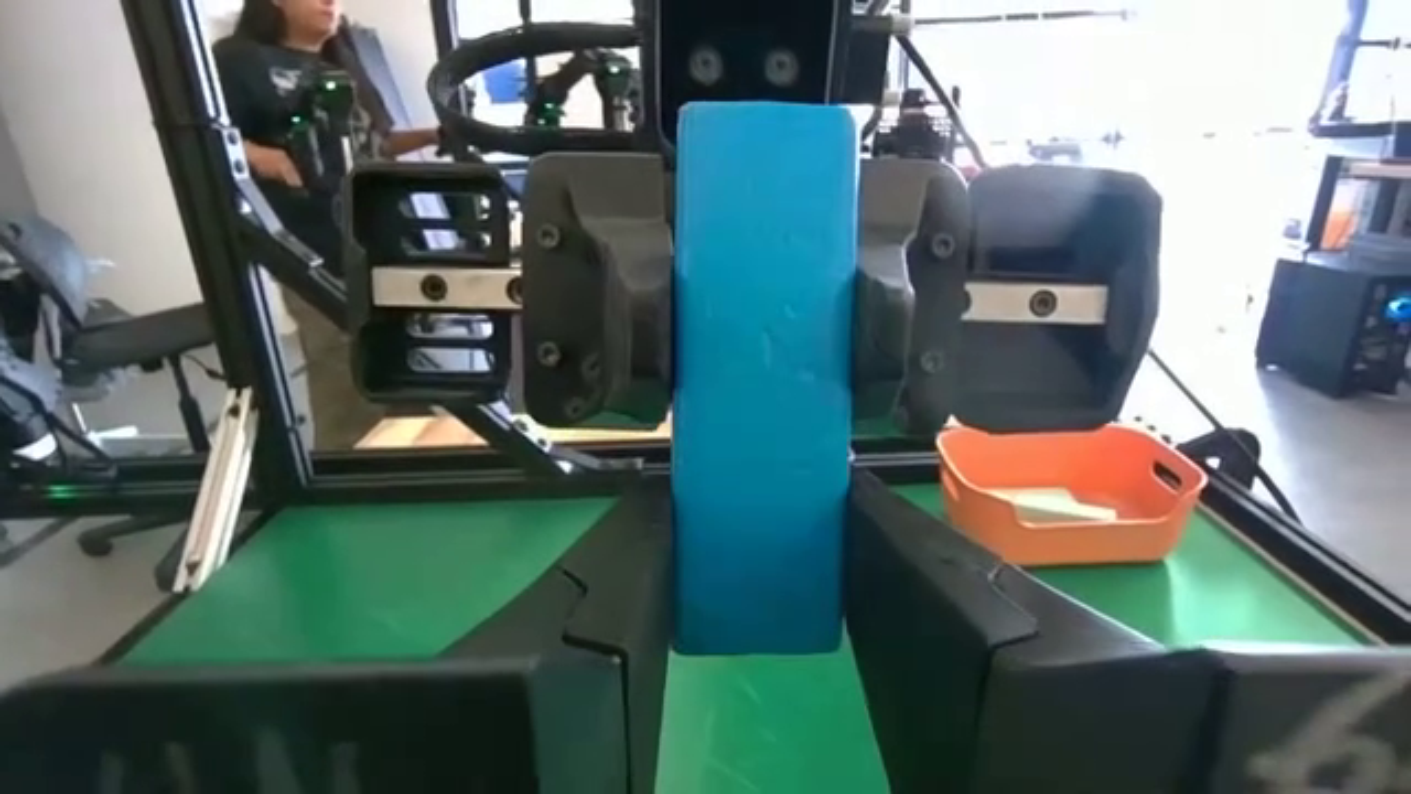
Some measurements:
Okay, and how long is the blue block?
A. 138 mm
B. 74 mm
B
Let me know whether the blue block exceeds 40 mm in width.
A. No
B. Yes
A
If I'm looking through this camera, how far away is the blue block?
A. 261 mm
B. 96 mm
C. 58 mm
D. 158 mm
B
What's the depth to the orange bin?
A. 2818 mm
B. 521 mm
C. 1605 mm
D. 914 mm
B
